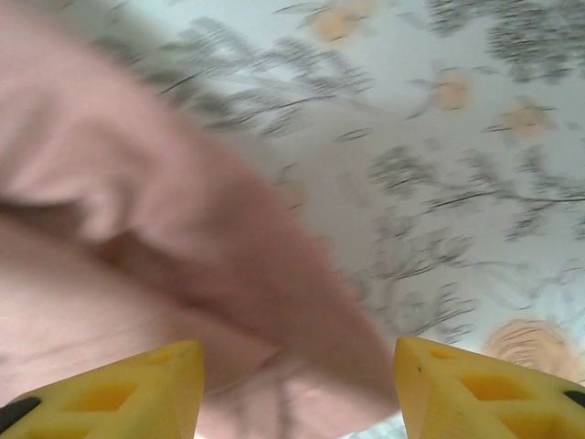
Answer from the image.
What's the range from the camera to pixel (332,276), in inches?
4.8 inches
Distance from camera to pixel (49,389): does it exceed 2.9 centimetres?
yes
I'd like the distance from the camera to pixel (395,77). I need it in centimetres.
12.3 centimetres
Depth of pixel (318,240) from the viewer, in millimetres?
122 millimetres
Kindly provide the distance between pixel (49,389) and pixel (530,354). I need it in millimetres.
147 millimetres
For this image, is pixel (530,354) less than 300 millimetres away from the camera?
yes
